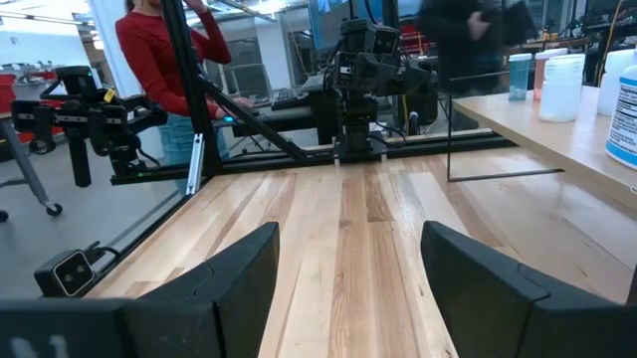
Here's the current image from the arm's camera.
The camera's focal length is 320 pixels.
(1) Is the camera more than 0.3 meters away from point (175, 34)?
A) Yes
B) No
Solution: A) Yes
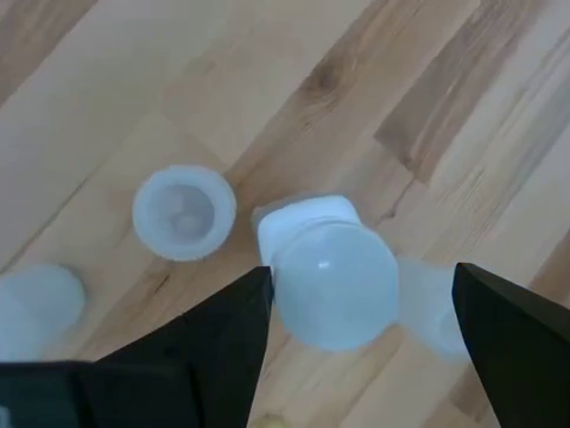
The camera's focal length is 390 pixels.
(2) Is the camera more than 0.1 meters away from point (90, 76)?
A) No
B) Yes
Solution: B) Yes
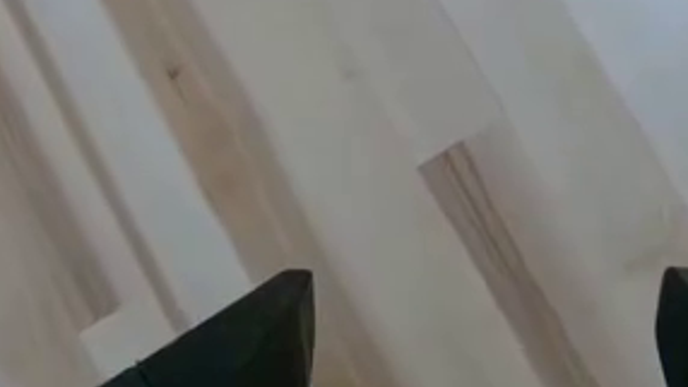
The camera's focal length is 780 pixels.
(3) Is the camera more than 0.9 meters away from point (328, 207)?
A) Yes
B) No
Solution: B) No
